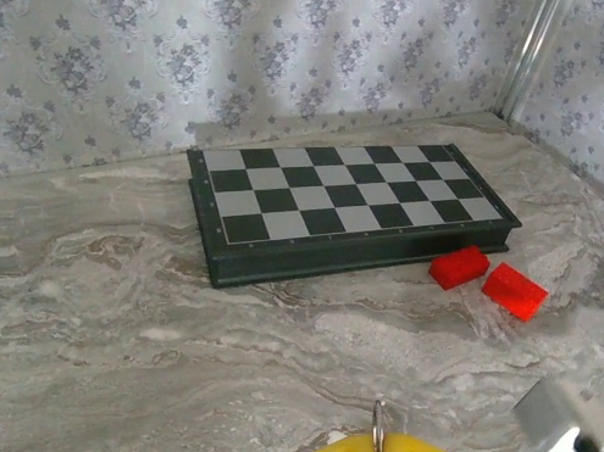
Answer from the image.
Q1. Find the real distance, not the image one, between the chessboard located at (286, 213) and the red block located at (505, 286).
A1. 0.244 m

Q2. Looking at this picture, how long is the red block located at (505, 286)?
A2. 0.060 m

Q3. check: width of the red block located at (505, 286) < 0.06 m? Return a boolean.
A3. true

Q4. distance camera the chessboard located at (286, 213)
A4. 0.495 m

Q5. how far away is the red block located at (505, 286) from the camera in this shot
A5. 0.510 m

